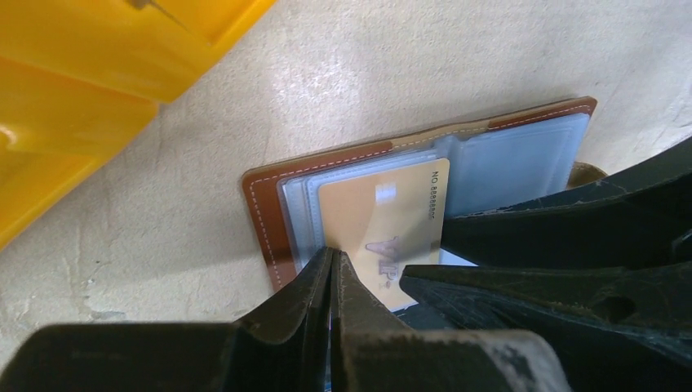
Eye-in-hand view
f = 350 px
<question>What is the distance between the camera and point 448,90? Use cm. Format: JSON</question>
<answer>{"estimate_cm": 13.4}</answer>
<question>Estimate how far from the lens point 609,182 is. Use cm. Format: JSON</question>
<answer>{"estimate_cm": 12.6}</answer>
<question>What is the depth value of point 547,95? Use cm. Format: JSON</question>
<answer>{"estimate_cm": 15.5}</answer>
